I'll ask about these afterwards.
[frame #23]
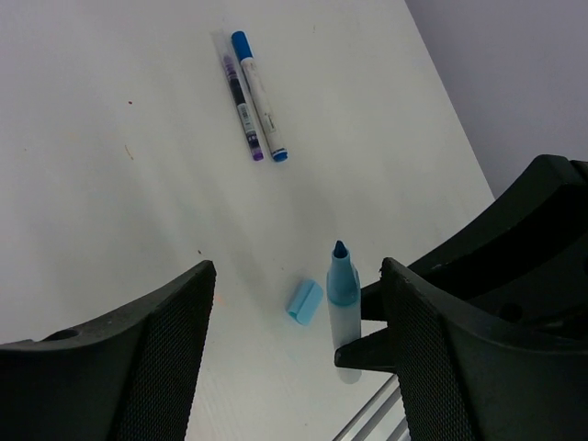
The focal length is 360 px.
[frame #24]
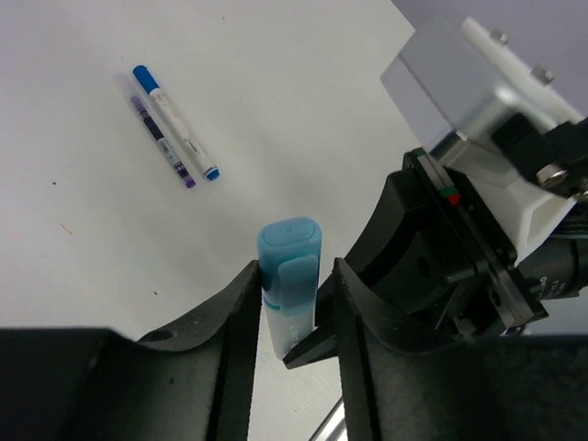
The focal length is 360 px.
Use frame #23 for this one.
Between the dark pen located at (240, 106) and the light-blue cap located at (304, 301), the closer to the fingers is the light-blue cap.
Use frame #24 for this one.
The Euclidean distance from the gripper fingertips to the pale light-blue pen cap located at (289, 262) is 2.3 cm.
